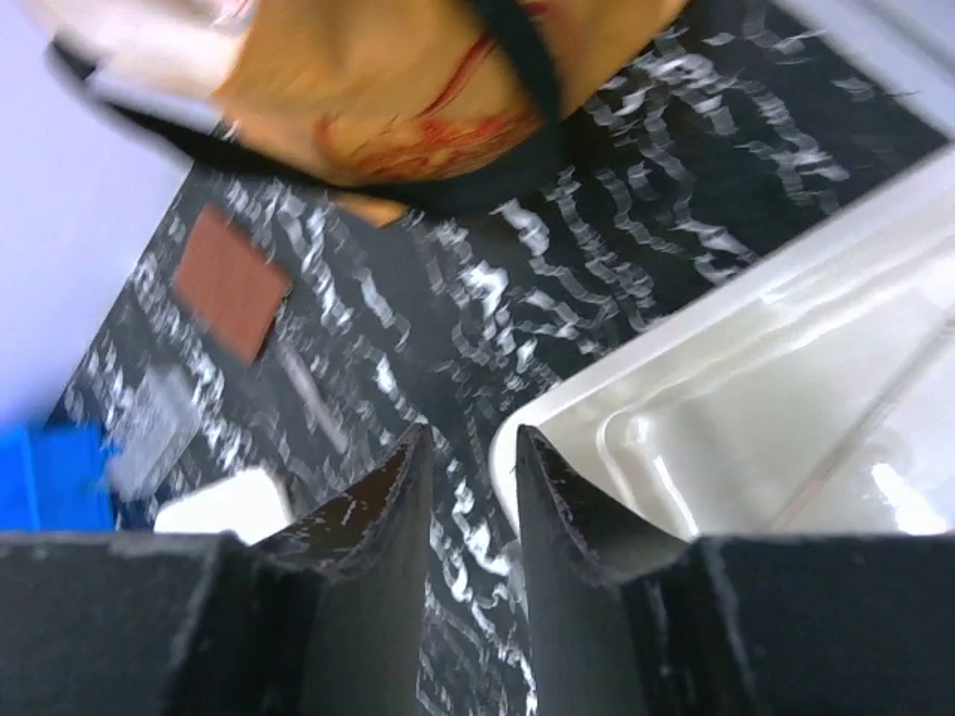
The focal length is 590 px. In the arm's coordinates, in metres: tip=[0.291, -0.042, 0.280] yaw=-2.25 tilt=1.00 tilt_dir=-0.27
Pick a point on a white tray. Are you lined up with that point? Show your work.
White tray: at (787, 406)
Where the gripper would land if it went straight down: (697, 399)
Error right in the image ≈ 0.052 m
Error up in the image ≈ -0.003 m
Image right, in the arm's axes = (cos(yaw), sin(yaw)) = (cos(-2.25), sin(-2.25)) = (-0.628, -0.778)
Image up, in the arm's axes = (-sin(yaw), cos(yaw)) = (0.778, -0.628)
Move = error right × image right + error up × image up = 0.052 × (-0.628, -0.778) + (-0.003) × (0.778, -0.628) = (-0.035, -0.039) m
Target = tip + move = (0.291, -0.042) + (-0.035, -0.039) = (0.256, -0.081) m
Length of the move = √((-0.035)² + (-0.039)²) = 0.052 m
Lined up (within 0.02 m)? 0.052 ≥ 0.02, so no
